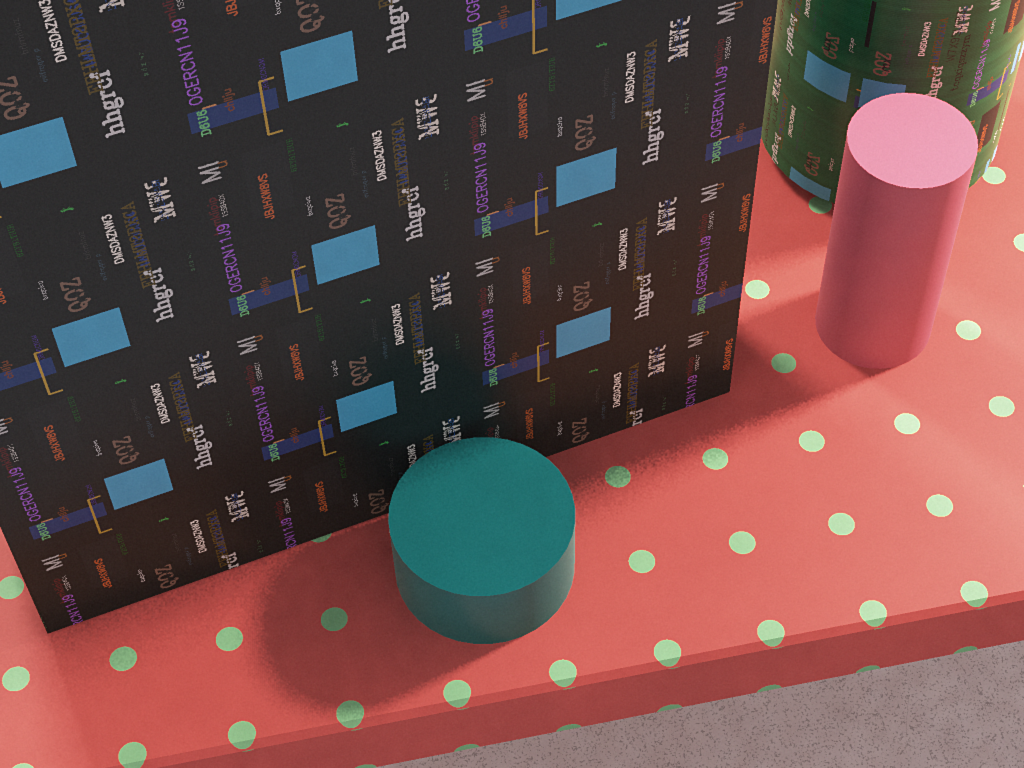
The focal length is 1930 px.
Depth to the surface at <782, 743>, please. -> around 50.4 in
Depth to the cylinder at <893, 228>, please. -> around 21.4 in
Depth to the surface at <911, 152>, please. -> around 21.1 in
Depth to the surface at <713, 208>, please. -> around 20.3 in
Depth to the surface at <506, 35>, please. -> around 17.1 in
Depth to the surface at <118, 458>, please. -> around 19.6 in
